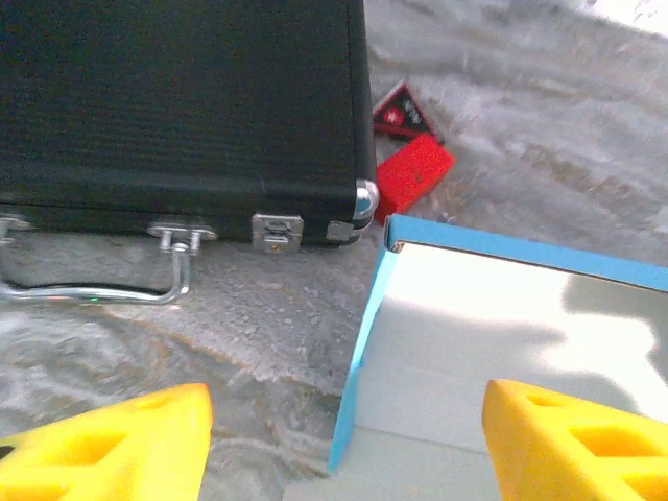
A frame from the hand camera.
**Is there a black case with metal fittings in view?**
yes

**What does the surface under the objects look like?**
grey and marbled

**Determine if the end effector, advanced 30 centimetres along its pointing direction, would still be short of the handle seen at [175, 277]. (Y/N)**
N

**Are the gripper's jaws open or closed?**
open

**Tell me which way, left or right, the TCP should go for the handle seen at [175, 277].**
Left

